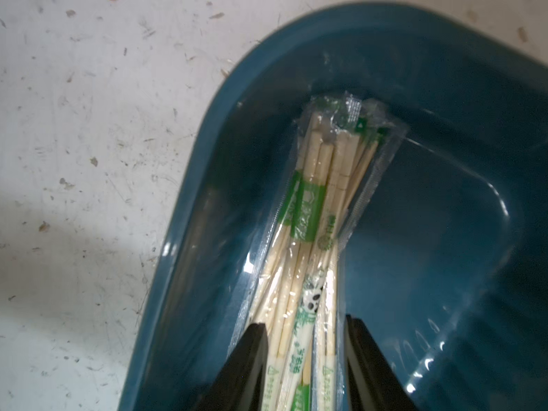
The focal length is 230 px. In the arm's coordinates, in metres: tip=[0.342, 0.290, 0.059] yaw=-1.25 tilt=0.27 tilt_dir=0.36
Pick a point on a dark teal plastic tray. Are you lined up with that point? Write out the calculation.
Dark teal plastic tray: at (487, 265)
Spot straight below the gripper: (303, 290)
Error right in the picture: about 0.103 m
Error up in the picture: about 0.012 m
Picture right, in the arm's axes = (cos(yaw), sin(yaw)) = (cos(-1.25), sin(-1.25)) = (0.315, -0.949)
Picture up, in the arm's axes = (-sin(yaw), cos(yaw)) = (0.949, 0.315)
Move = error right * picture right + error up * picture up = 0.103 * (0.315, -0.949) + 0.012 * (0.949, 0.315) = (0.044, -0.094) m
New position = tip + move = (0.342, 0.290) + (0.044, -0.094) = (0.386, 0.196) m
Distance to move = sqrt(0.044^2 + (-0.094)^2) = 0.104 m
Lined up (within 0.02 m)? 0.104 >= 0.02, so no
